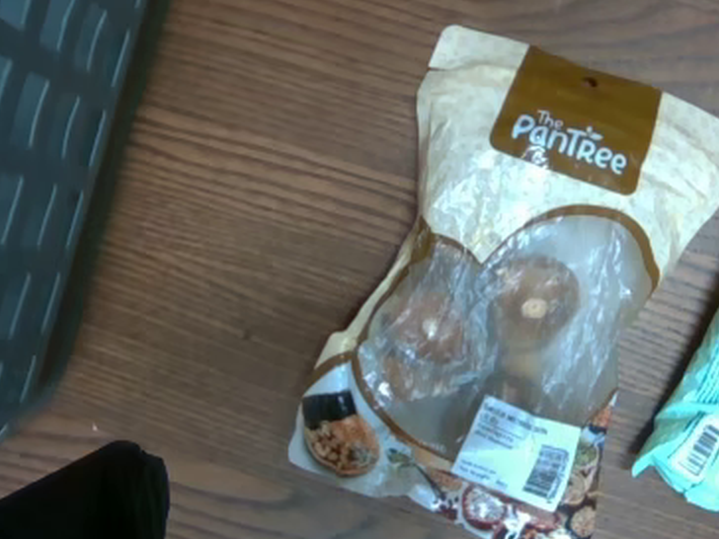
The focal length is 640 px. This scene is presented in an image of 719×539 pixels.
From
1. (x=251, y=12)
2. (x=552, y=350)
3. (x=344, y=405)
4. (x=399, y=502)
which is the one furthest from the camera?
(x=251, y=12)

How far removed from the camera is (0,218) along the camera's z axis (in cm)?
24.5

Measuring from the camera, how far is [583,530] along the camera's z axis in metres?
0.28

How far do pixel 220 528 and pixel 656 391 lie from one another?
223 mm

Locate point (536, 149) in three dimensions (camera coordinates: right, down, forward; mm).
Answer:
(78, -53, 275)

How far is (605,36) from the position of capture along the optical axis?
0.30 metres

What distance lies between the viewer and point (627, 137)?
27.4 centimetres

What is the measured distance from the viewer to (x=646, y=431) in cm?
29.3

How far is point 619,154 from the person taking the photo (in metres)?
0.27

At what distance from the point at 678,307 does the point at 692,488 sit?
0.277ft

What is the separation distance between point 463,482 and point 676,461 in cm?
9.8

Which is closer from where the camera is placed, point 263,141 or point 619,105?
point 619,105

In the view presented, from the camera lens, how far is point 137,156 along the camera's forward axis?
34.2 cm

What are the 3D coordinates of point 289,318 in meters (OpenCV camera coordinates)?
(-0.033, 0.024, 0.326)

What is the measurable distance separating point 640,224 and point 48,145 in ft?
0.79

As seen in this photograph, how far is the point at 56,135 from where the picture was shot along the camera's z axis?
10.30 inches

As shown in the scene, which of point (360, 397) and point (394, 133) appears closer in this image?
point (360, 397)

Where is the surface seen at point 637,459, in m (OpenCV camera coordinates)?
(0.127, 0.088, 0.280)

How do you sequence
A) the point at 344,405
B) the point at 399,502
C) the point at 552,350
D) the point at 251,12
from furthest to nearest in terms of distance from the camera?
the point at 251,12 > the point at 399,502 > the point at 344,405 > the point at 552,350

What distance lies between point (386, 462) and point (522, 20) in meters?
0.22

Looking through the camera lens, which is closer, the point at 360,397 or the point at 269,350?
the point at 360,397

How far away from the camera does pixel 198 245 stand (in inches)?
13.21

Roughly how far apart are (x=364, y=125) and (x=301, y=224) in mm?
58
